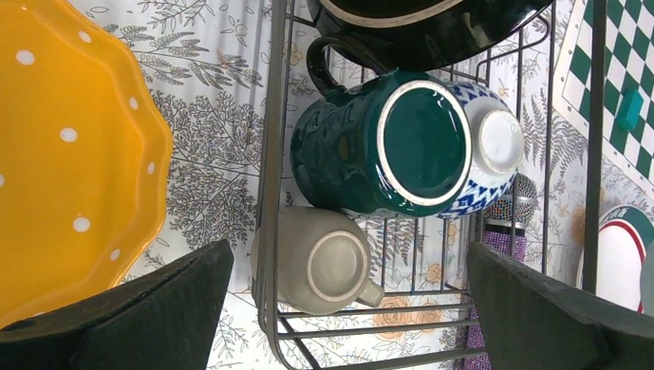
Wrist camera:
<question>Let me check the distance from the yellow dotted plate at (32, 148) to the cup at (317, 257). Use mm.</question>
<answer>164 mm</answer>
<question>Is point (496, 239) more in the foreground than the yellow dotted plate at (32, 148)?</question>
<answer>no</answer>
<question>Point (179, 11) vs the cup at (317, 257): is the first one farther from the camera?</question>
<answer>yes</answer>
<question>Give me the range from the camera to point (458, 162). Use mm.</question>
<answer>235 mm</answer>
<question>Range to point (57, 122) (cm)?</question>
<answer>23 cm</answer>
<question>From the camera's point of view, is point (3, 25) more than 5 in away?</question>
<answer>yes</answer>
